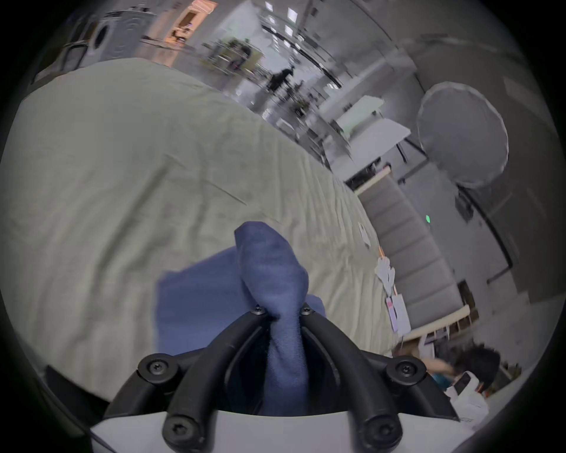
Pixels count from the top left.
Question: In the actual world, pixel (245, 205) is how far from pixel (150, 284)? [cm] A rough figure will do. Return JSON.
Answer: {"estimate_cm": 24}

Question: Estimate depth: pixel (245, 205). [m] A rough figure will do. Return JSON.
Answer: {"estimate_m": 0.35}

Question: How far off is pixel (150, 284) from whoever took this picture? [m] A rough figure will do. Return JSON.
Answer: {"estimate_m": 0.15}

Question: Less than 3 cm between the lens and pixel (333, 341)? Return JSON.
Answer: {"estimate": false}

